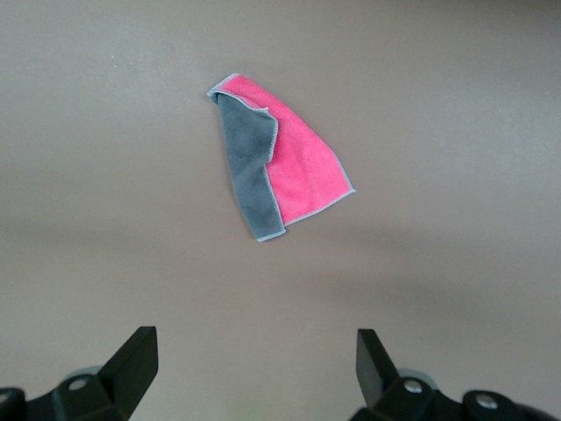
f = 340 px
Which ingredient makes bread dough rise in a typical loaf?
Yeast.

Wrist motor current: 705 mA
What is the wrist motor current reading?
The wrist motor current is 705 mA.

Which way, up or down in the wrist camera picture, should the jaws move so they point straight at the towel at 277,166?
up

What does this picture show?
A pink and grey cloth lies partly folded on a plain surface, with two black gripper fingers at the bottom of the view.

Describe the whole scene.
A partly folded cloth, bright pink on one side and blue-grey on the other, lies on a smooth, plain greyish-beige surface. Two black gripper fingers reach in from the bottom left and bottom right. The rest of the surface is empty.

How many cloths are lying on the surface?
Just one.

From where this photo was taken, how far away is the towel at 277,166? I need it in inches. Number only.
20.3

